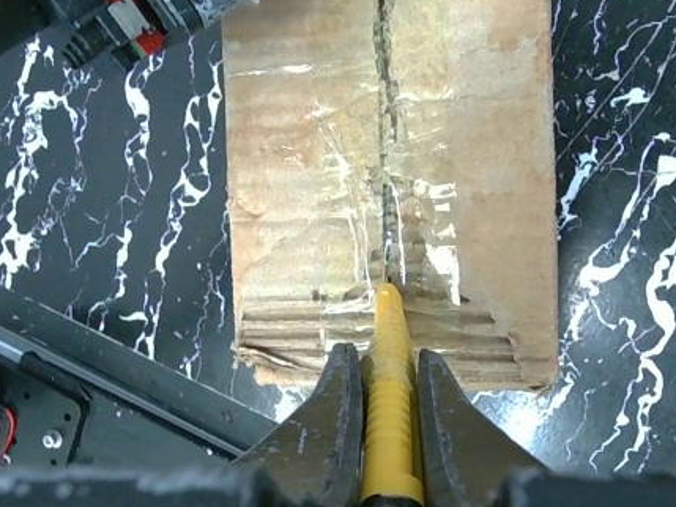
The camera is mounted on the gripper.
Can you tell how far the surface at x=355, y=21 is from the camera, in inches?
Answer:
7.7 in
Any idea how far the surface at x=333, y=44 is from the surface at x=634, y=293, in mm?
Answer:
261 mm
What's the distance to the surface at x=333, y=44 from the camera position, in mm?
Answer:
197 mm
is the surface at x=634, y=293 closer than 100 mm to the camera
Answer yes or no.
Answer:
No
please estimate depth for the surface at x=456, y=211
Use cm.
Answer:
18.6 cm
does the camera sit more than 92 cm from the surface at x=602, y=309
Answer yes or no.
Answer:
No
